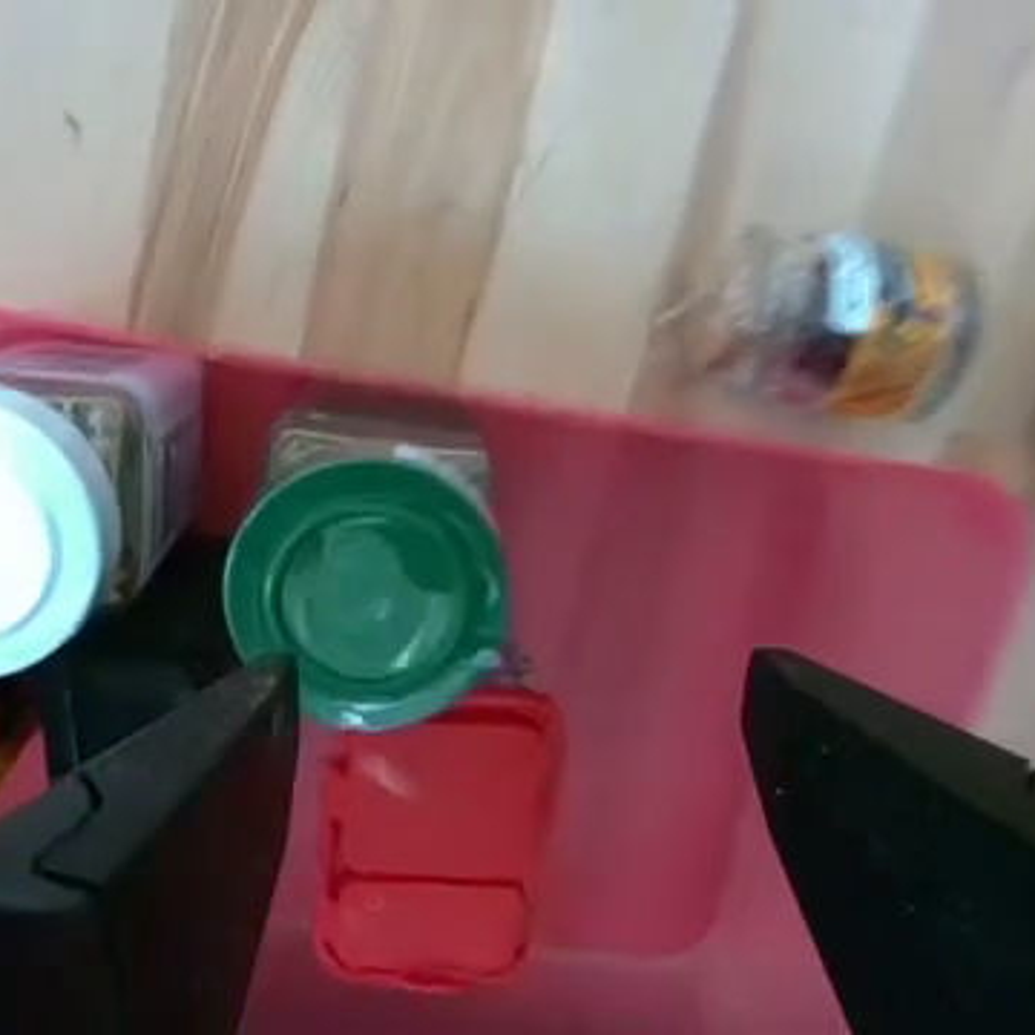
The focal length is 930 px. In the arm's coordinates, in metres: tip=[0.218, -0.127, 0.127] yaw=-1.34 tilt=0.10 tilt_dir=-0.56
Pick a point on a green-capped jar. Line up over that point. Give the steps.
Green-capped jar: at (363, 587)
Where the gripper would land: (490, 586)
Offset right in the image ≈ -0.020 m
Offset up in the image ≈ -0.001 m
Image right, in the arm's axes = (cos(yaw), sin(yaw)) = (cos(-1.34), sin(-1.34)) = (0.229, -0.973)
Image up, in the arm's axes = (-sin(yaw), cos(yaw)) = (0.973, 0.229)
Move = offset right * image right + offset up * image up = -0.020 * (0.229, -0.973) + (-0.001) * (0.973, 0.229) = (-0.006, 0.019) m
Target = tip + move = (0.218, -0.127) + (-0.006, 0.019) = (0.212, -0.108) m
Distance to move = sqrt((-0.006)^2 + 0.019^2) = 0.01992 m
Lined up before moving (within 0.02 m)? 0.01992 < 0.02, so yes
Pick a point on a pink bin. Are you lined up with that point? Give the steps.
Pink bin: at (863, 622)
Where the gripper would land: (490, 586)
Offset right in the image ≈ 0.121 m
Offset up in the image ≈ -0.053 m
Image right, in the arm's axes = (cos(yaw), sin(yaw)) = (cos(-1.34), sin(-1.34)) = (0.229, -0.973)
Image up, in the arm's axes = (-sin(yaw), cos(yaw)) = (0.973, 0.229)
Move = offset right * image right + offset up * image up = 0.121 * (0.229, -0.973) + (-0.053) * (0.973, 0.229) = (-0.024, -0.130) m
Target = tip + move = (0.218, -0.127) + (-0.024, -0.130) = (0.194, -0.257) m
Distance to move = sqrt((-0.024)^2 + (-0.130)^2) = 0.132 m
Lined up (within 0.02 m)? 0.132 >= 0.02, so no
